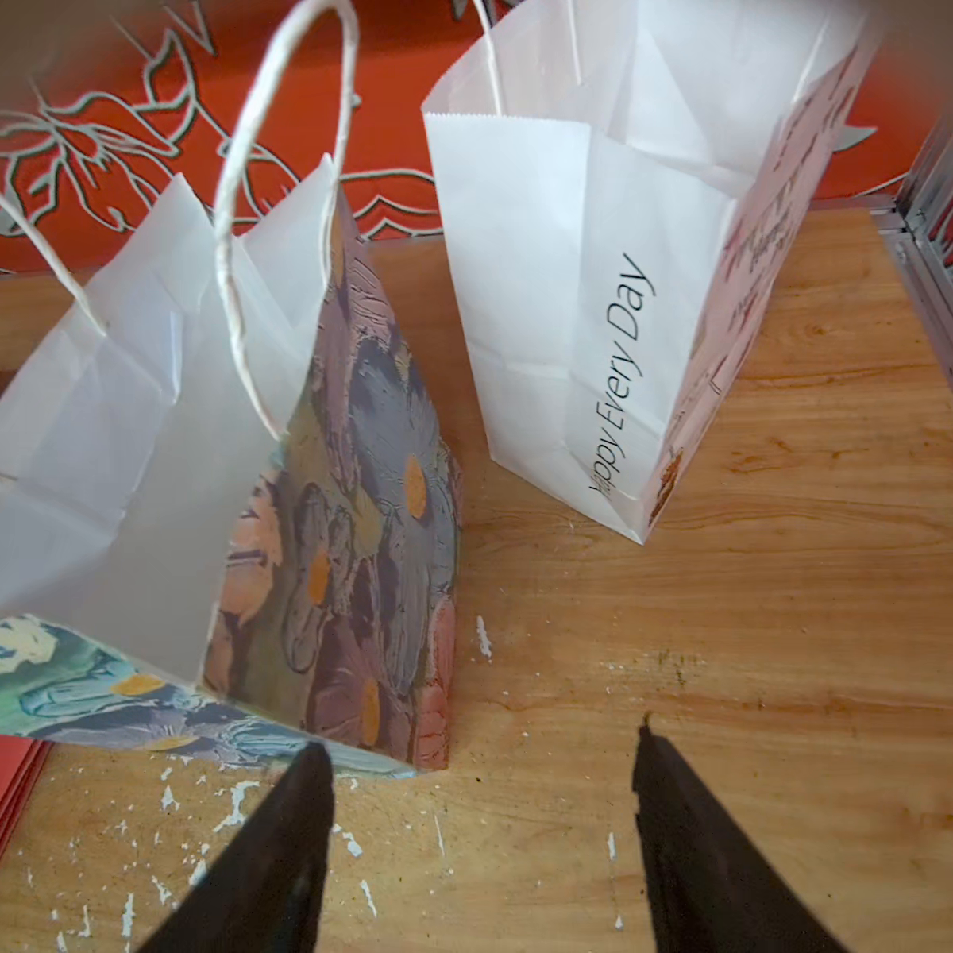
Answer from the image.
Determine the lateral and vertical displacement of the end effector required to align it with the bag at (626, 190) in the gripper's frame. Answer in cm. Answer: 5.5 right; 8.4 up
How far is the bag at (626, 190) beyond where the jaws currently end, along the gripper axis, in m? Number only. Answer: 0.177
